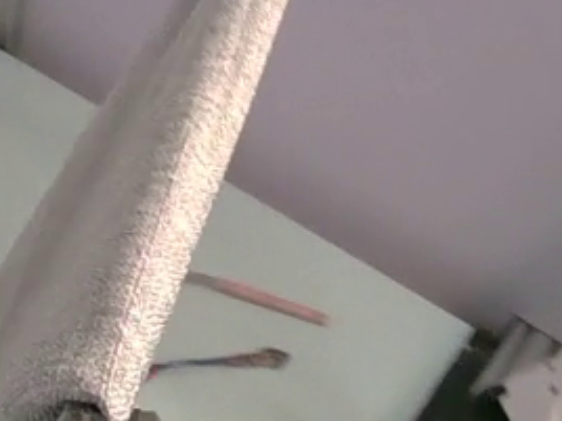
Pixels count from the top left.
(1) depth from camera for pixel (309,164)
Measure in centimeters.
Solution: 106 centimeters
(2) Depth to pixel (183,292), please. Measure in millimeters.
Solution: 892 millimeters
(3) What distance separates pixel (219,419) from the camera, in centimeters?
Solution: 78 centimeters
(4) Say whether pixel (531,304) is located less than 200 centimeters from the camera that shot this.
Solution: Yep
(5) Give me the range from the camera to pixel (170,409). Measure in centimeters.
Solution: 77 centimeters
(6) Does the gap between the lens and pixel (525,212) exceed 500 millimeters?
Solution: Yep
